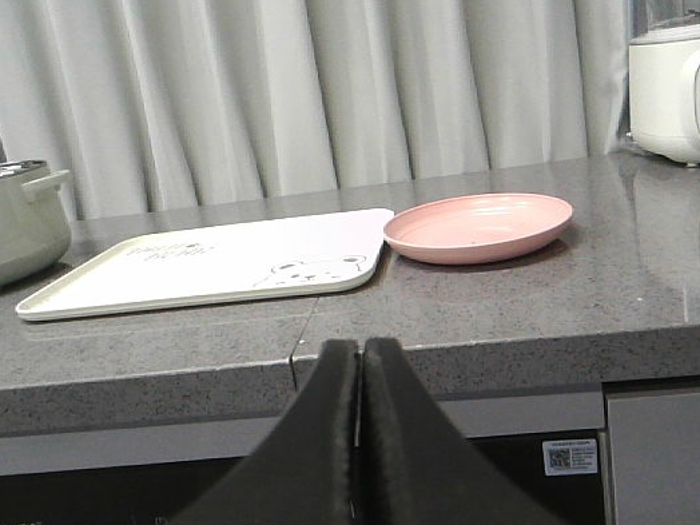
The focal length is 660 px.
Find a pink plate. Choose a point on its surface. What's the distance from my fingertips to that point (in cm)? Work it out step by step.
Where the fingertips would meet: at (361, 387), depth ~ 12.0 cm
Pink plate: at (482, 229), depth ~ 72.2 cm
Forward = object depth - fingertip depth = 72.2 - 12.0 = 60.2 cm
Right of the fingertips ~ 13.3 cm
Down from the fingertips ~ -2.3 cm
Distance = sqrt(forward**2 + right**2 + down**2) = sqrt(60.2**2 + 13.3**2 + (-2.3)**2) = 61.7 cm
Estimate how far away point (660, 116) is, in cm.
87.9
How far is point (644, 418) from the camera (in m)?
0.489
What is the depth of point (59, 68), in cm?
112.6
